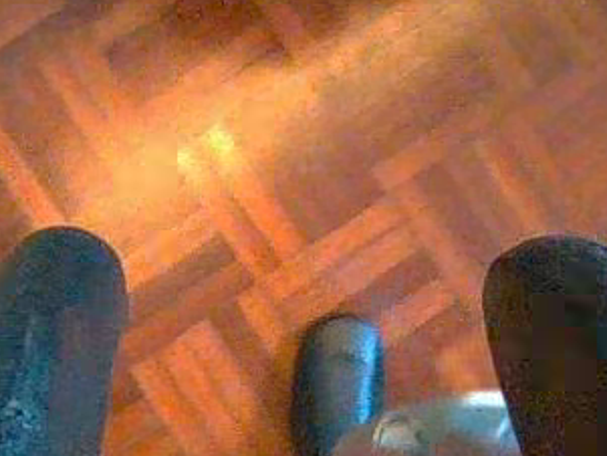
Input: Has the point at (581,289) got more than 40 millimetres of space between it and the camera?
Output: yep
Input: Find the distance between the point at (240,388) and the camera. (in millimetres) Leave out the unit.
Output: 660
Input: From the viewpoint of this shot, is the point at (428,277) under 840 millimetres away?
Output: yep
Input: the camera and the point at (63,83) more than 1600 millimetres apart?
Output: nope
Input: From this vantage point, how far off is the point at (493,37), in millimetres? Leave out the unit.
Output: 684
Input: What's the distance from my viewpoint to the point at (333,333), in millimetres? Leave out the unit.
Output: 640
